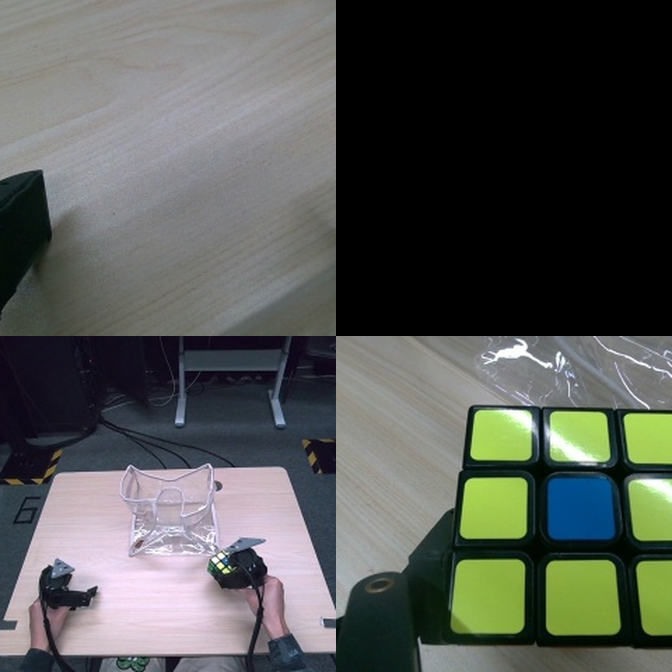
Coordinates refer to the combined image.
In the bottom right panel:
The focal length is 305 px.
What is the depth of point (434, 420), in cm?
19.8
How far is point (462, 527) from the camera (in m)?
0.07
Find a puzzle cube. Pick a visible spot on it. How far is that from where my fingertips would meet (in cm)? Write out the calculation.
Where the fingertips would meet: at (563, 527), depth ≈ 11.2 cm
Puzzle cube: at (581, 524), depth ≈ 6.4 cm
Forward = object depth - fingertip depth = 6.4 - 11.2 = -4.8 cm
Right of the fingertips ≈ 0.0 cm
Down from the fingertips ≈ -0.4 cm
Straight-line distance = sqrt(forward^2 + right^2 + down^2) = sqrt((-4.8)^2 + 0.0^2 + (-0.4)^2) = 4.8 cm
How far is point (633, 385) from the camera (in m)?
0.21
